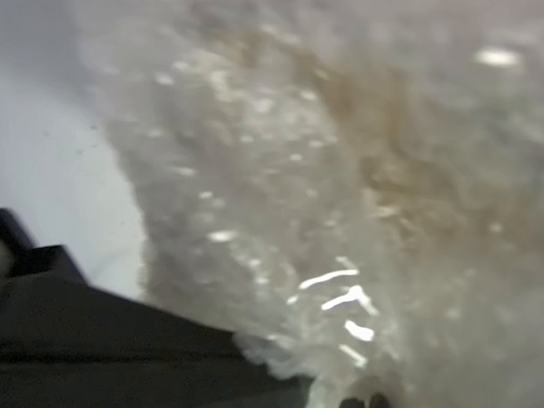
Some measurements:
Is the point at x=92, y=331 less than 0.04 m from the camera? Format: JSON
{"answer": false}
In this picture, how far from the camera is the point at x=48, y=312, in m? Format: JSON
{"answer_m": 0.103}
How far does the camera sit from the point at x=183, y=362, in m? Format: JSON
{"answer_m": 0.107}
